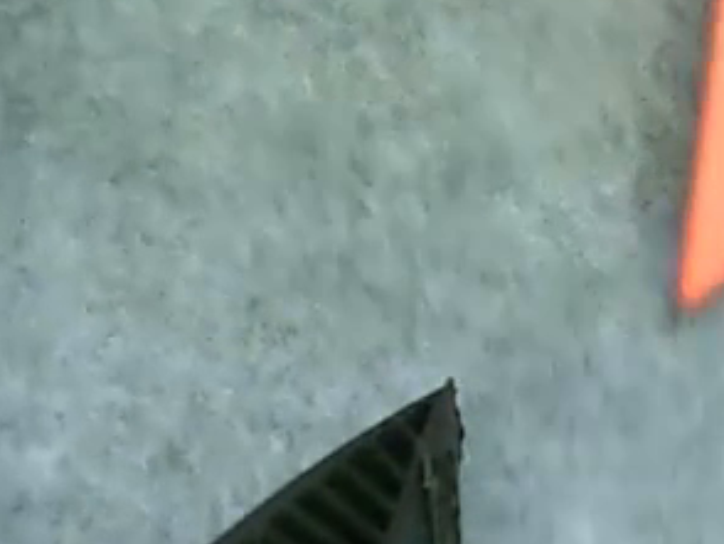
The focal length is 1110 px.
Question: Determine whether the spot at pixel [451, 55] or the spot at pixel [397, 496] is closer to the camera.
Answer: the spot at pixel [397, 496]

